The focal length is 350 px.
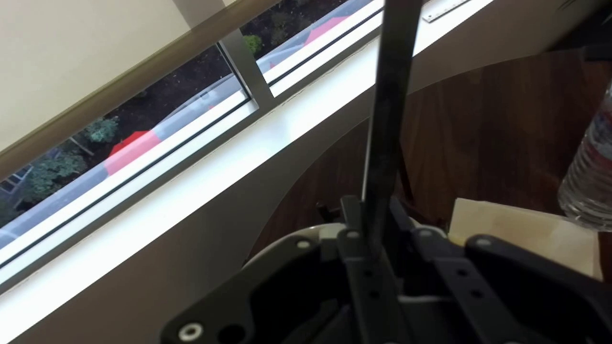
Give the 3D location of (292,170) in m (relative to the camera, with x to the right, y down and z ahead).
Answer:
(-0.039, -0.009, 0.858)

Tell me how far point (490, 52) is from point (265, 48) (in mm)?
591

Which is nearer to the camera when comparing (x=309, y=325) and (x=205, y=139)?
(x=309, y=325)

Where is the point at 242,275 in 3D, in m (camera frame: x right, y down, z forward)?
(-0.020, 0.030, 0.104)

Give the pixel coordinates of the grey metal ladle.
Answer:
[388,120]

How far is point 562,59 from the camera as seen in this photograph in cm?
44.7

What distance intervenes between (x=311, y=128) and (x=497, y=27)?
0.536m

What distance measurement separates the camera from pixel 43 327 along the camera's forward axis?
76.0 cm

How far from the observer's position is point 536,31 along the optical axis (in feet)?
3.189

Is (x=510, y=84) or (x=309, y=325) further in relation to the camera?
(x=510, y=84)

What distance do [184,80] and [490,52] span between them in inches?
31.15

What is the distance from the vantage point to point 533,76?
0.445 metres

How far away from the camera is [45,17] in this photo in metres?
0.508

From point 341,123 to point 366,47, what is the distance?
8.85 inches

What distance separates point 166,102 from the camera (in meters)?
0.876

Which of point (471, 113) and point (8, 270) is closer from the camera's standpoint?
point (471, 113)

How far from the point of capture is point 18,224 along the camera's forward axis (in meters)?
0.888

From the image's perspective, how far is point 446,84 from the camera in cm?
48.2
